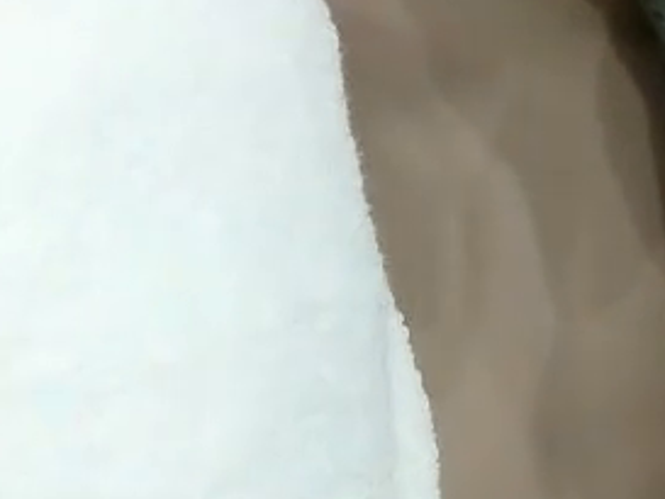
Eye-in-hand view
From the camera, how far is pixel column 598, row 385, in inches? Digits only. 8.2
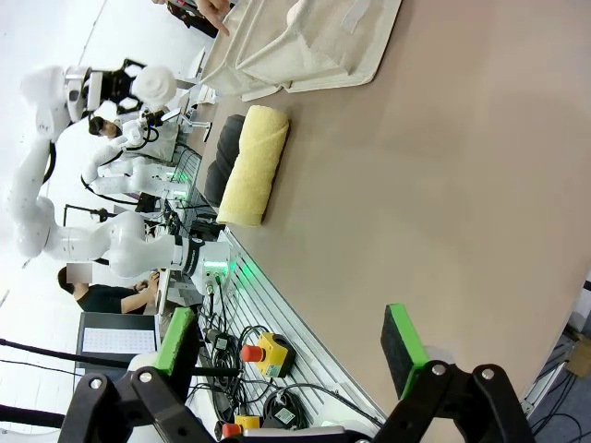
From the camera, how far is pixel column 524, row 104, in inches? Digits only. 8.7
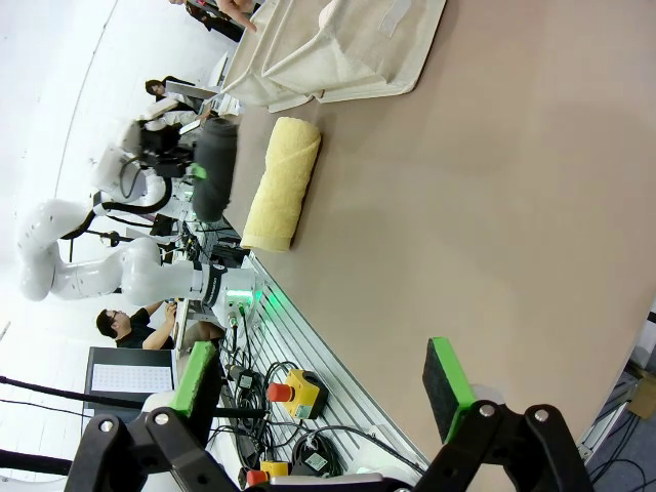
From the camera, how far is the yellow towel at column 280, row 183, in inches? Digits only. 22.0
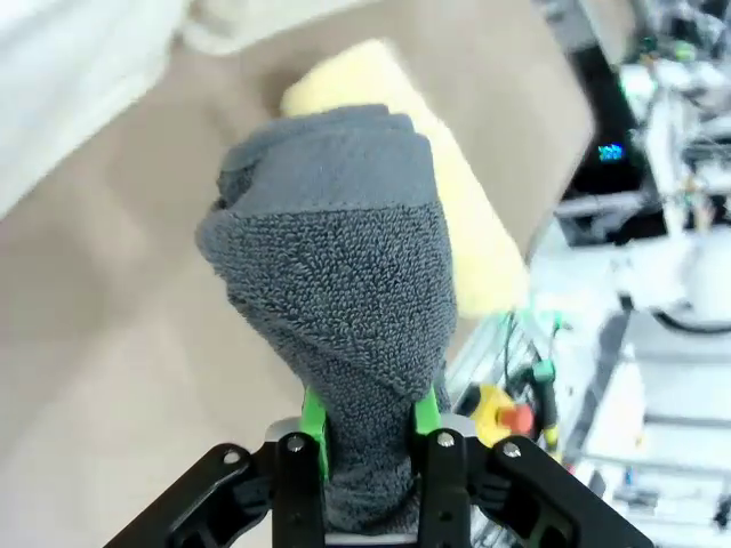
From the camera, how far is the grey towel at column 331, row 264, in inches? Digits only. 4.0
